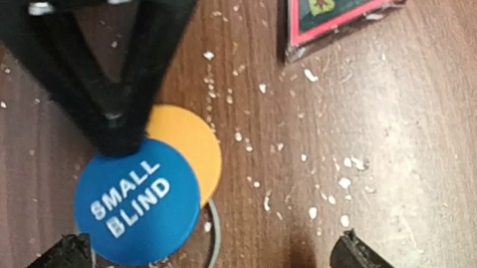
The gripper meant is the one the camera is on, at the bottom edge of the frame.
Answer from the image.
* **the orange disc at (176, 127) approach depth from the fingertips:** 1.9 inches
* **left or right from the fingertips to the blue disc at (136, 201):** left
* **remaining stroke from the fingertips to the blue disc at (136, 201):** 0.8 inches
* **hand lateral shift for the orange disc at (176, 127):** left by 0.5 inches
